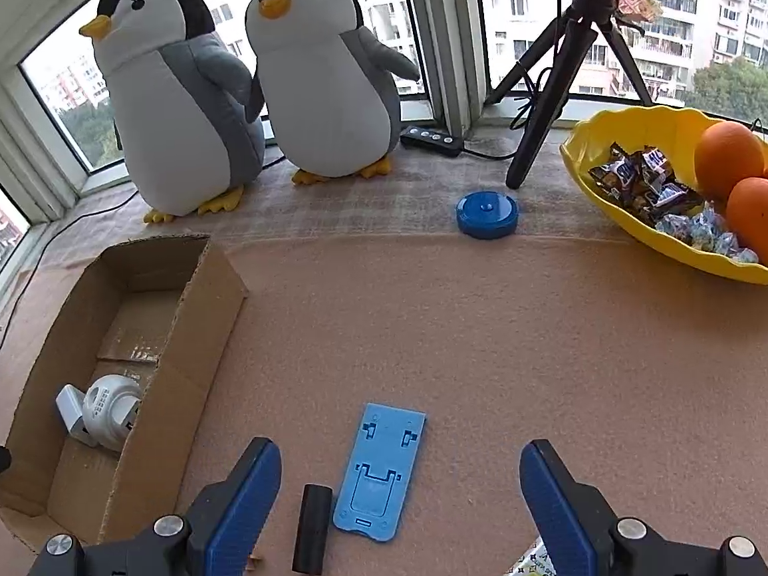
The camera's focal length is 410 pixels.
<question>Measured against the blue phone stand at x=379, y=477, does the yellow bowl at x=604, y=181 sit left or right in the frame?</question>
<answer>Right.</answer>
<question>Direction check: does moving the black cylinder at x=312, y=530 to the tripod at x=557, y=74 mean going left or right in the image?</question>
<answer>Right.</answer>
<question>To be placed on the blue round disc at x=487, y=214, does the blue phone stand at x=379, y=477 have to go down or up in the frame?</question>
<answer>Up.</answer>
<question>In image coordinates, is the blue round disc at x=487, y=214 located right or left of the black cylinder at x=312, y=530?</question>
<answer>Right.</answer>
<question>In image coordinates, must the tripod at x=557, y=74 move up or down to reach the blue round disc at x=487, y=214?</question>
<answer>Down.</answer>
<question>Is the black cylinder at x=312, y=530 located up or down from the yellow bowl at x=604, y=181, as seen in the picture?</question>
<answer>Down.</answer>
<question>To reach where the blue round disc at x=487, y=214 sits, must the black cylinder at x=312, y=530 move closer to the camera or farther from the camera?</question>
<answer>Farther.</answer>
